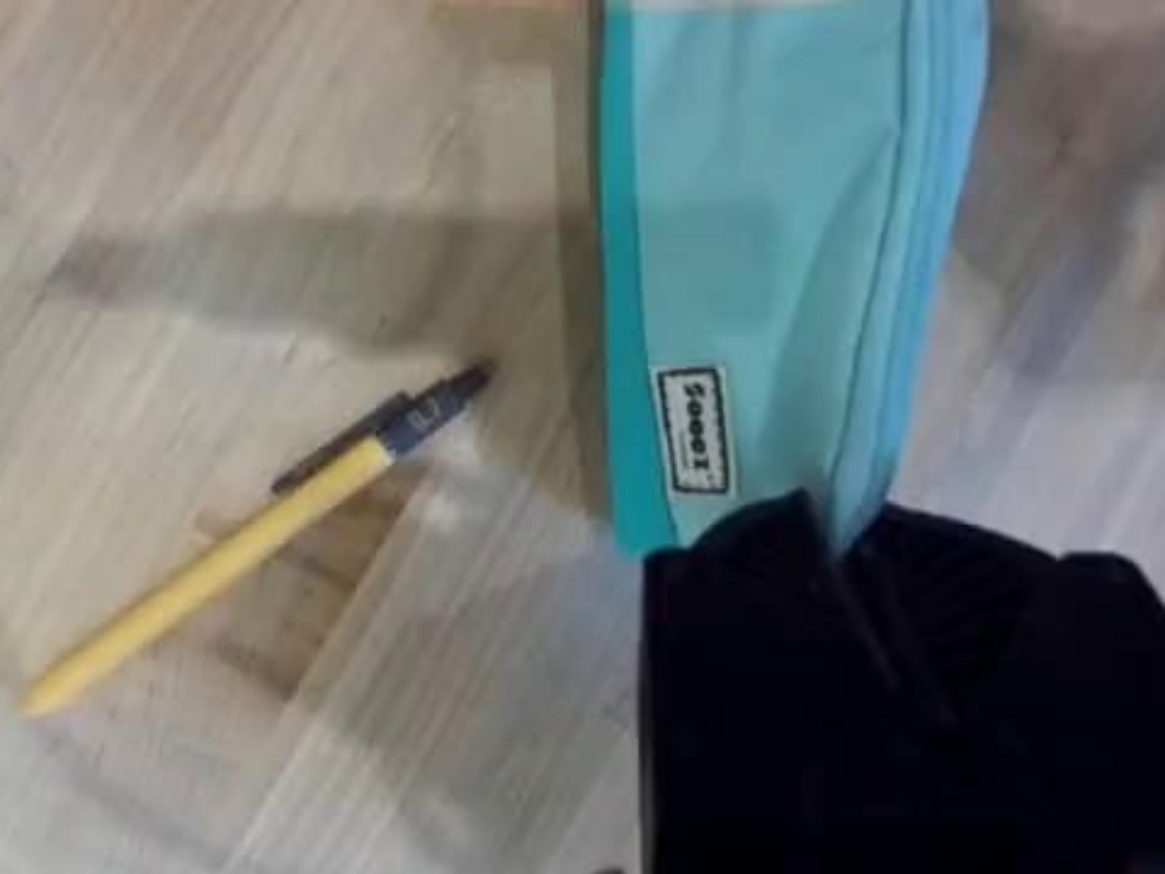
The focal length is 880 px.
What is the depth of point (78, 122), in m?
0.222
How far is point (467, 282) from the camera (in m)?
0.248
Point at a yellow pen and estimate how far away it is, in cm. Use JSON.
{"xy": [241, 557], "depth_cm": 23.3}
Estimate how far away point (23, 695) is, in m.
0.231
